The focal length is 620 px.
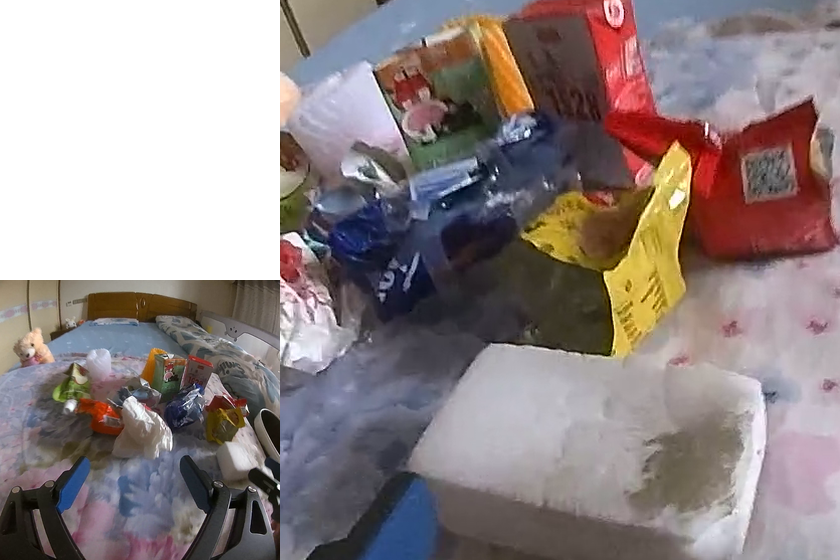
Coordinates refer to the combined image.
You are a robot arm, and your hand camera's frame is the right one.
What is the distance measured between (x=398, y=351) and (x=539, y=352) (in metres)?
0.09

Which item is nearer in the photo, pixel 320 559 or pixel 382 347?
pixel 320 559

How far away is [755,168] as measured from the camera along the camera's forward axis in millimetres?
179

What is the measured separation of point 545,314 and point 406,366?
0.219 ft

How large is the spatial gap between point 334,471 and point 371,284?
0.238 ft

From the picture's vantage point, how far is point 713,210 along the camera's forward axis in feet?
0.61

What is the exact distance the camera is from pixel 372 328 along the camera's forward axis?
248 mm

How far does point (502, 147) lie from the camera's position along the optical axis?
9.12 inches

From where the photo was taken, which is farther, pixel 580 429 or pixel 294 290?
pixel 294 290

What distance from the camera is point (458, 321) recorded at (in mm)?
236

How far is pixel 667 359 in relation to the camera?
187 millimetres

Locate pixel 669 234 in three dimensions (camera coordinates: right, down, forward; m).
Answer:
(0.032, -0.013, 0.180)

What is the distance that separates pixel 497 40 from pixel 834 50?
208 mm

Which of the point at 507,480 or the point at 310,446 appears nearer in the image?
the point at 507,480

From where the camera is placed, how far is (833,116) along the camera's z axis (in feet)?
0.88

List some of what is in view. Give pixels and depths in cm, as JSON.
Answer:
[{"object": "white sponge block", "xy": [596, 465], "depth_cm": 13.0}]

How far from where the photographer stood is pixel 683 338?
0.19 m

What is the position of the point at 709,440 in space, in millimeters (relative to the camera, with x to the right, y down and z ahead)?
(32, 35, 128)
